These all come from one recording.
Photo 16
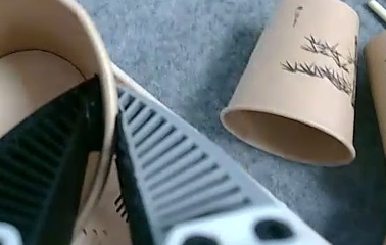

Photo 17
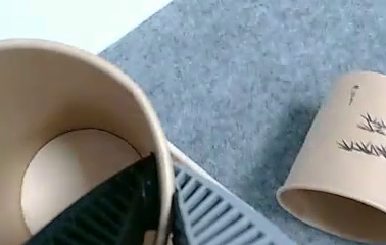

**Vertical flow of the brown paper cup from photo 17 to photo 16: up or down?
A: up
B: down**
A

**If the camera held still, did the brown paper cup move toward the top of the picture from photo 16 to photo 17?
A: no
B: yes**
A

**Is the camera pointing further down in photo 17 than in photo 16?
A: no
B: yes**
A

